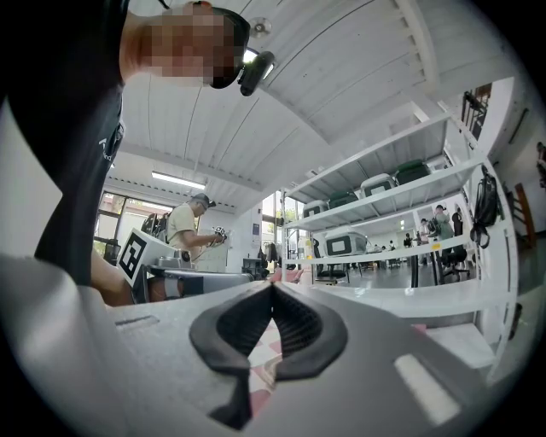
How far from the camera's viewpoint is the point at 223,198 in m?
4.69

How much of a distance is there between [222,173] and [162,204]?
10.822ft

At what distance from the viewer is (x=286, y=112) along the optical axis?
148.0cm

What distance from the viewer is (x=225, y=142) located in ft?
7.32

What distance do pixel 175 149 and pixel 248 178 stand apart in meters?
1.96

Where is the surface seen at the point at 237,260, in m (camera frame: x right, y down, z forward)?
(-1.446, 1.750, 4.952)

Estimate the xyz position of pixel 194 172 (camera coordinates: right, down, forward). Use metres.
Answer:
(-1.914, -1.078, 2.733)

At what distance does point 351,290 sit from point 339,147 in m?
2.25

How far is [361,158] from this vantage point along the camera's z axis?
1043 millimetres

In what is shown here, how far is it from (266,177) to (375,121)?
268.1cm

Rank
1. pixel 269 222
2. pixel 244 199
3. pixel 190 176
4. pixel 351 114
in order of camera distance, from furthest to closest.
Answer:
pixel 269 222 > pixel 244 199 > pixel 190 176 > pixel 351 114

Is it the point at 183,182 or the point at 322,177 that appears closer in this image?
the point at 322,177

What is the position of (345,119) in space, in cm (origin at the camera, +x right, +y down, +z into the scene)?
(118.5, -161.5, 166.6)

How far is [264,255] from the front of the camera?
586.5 cm

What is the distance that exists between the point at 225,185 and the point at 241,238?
8.063ft

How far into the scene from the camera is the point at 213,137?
209.1 centimetres

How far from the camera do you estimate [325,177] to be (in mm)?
1404

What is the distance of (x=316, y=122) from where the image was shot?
5.886ft

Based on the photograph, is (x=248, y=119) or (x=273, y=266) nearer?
(x=248, y=119)

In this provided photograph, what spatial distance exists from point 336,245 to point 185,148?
10.533 feet

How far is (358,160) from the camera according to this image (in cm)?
108.1

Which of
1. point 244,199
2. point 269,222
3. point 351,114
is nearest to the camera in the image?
point 351,114

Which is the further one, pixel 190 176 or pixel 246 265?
pixel 246 265
